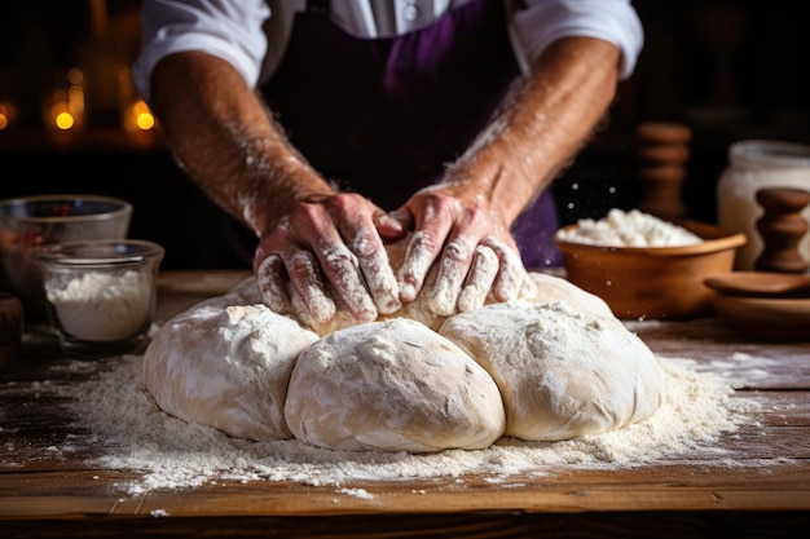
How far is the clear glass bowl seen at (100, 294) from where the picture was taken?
146.5 centimeters
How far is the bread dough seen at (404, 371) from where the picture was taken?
121.6 centimeters
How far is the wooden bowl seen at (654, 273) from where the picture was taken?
157.2 centimeters
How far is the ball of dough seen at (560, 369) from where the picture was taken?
123.8 centimeters
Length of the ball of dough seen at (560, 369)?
18.7 centimeters
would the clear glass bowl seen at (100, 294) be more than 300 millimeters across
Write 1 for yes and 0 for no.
0
